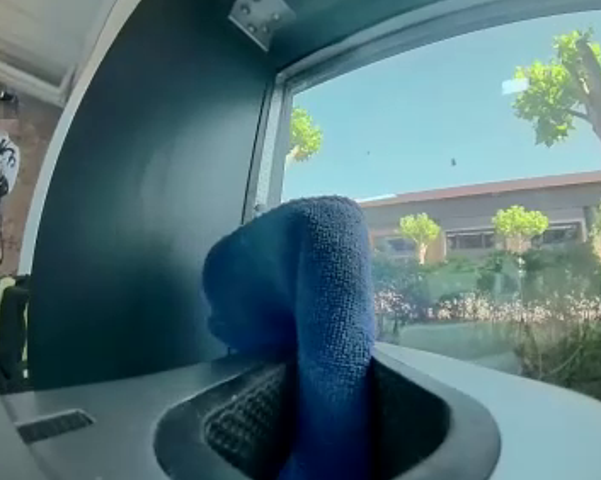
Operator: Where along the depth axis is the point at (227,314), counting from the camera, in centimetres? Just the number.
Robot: 11.2
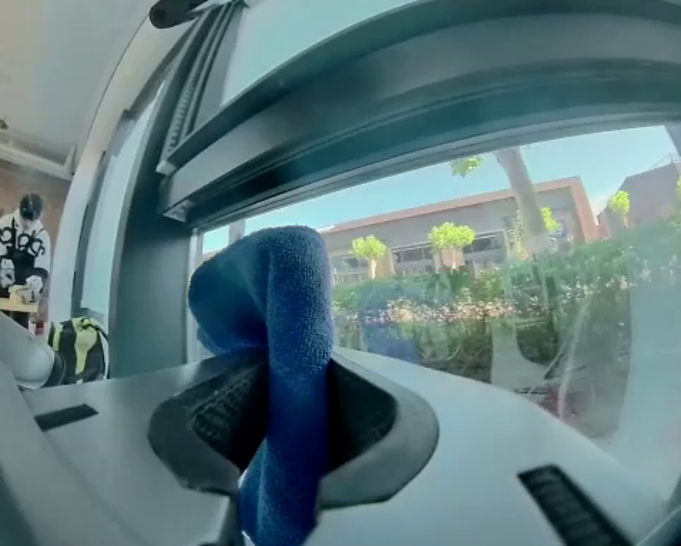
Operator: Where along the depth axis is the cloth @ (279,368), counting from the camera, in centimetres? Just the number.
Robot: 8.5
